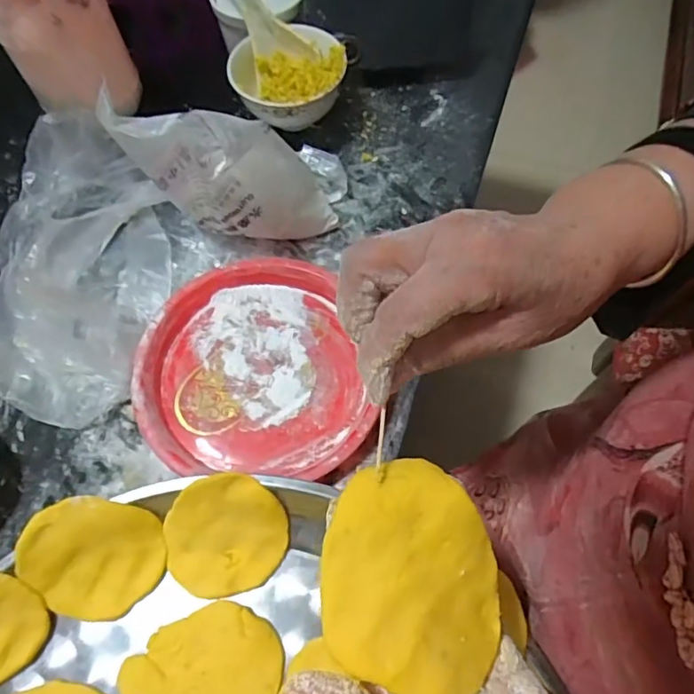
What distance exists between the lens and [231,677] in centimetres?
32.8

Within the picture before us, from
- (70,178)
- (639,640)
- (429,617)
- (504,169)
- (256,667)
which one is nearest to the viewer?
(429,617)

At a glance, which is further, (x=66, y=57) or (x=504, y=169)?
(x=504, y=169)

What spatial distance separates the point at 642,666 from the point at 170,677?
0.269 m

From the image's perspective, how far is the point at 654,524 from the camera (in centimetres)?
25.9

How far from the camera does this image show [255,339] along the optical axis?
1.444ft

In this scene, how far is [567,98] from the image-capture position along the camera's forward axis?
1.503 meters

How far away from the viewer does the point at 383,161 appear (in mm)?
532

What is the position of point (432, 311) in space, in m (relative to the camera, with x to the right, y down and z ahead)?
(0.032, -0.013, 0.200)

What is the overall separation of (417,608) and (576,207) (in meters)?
0.186

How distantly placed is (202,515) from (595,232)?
0.292m

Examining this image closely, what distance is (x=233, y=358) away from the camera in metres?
0.432

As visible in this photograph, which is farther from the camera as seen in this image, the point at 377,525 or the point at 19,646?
the point at 19,646

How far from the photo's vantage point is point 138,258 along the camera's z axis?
0.483 m

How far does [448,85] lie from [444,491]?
49.7 cm

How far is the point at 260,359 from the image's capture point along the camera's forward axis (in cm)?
43.2

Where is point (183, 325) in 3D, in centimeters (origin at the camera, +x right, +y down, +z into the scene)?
(-13.7, -1.8, 44.1)

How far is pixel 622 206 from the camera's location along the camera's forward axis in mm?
233

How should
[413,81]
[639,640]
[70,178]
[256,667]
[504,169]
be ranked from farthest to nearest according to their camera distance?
[504,169]
[413,81]
[70,178]
[256,667]
[639,640]

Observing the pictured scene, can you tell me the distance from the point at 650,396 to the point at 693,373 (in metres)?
0.027

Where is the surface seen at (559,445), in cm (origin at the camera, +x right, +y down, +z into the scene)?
(16.5, 7.6, 41.0)

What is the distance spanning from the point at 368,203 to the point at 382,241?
0.310m

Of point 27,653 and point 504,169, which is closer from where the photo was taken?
point 27,653
